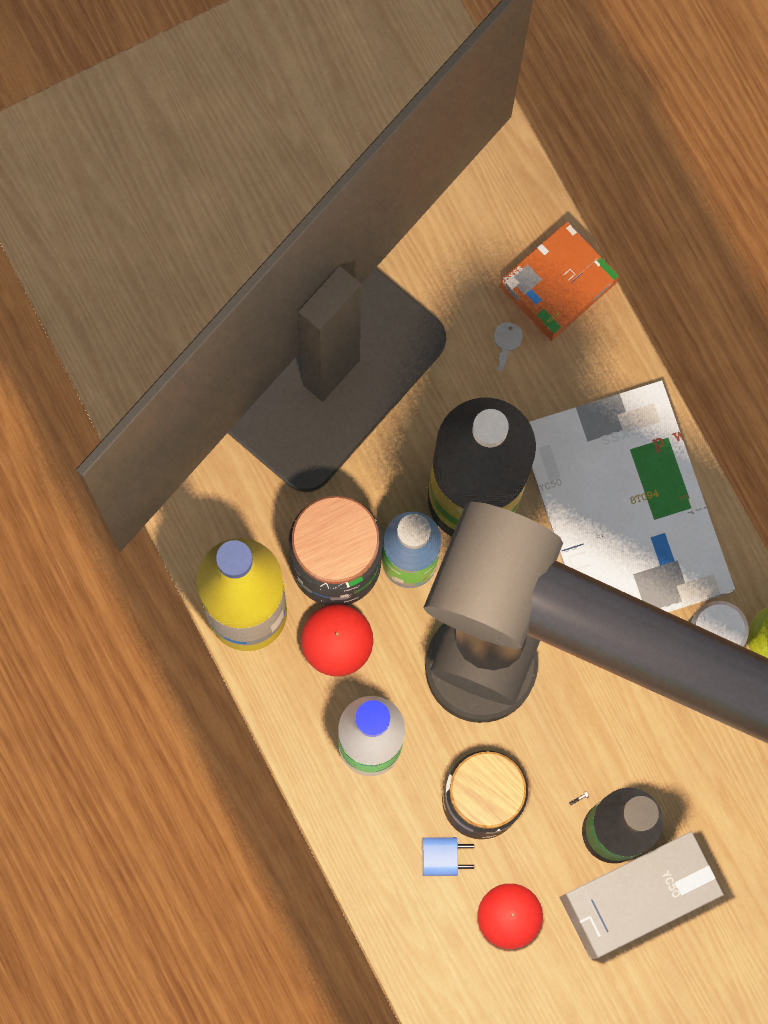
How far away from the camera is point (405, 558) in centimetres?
233.9

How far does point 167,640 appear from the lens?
10.262 ft

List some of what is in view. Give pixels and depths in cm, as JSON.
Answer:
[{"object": "monitor", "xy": [317, 309], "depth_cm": 222.4}, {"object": "book", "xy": [629, 499], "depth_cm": 246.7}]

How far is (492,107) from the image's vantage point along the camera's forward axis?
7.568 feet

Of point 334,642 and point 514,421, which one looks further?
point 334,642

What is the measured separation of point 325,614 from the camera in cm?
240.0

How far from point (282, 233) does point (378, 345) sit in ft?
0.493

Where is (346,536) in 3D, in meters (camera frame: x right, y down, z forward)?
(-0.034, 0.022, 2.338)

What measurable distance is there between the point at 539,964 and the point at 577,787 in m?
0.170

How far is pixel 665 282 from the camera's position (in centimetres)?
322.3

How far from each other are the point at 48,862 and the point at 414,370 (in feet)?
3.002

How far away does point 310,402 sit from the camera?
248.5 centimetres

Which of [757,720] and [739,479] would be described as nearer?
[757,720]

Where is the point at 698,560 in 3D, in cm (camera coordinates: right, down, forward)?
(30.2, 4.7, 245.7)

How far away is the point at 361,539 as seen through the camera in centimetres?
233.7

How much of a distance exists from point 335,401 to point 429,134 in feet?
1.290

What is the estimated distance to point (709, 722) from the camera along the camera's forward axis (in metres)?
2.442

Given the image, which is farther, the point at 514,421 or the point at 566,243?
the point at 566,243
